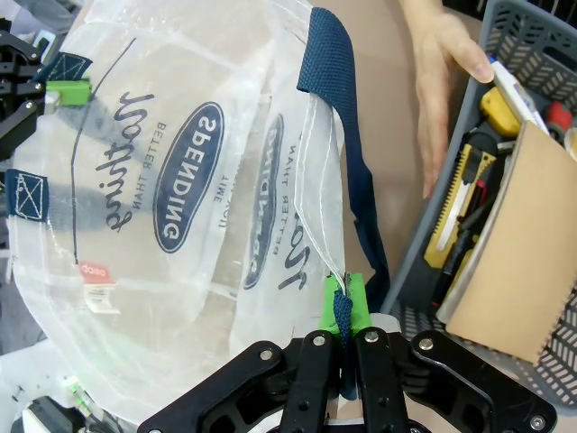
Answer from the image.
The distance between the lens and pixel [499, 382] is 7.0 cm.
Between pixel [337, 315] and pixel [394, 47], the distance is 34.7 cm.
Ranking pixel [204, 412] and pixel [394, 47] by depth, the farther comes out as pixel [394, 47].
The range from the camera to pixel [509, 397] is 6.3 cm.
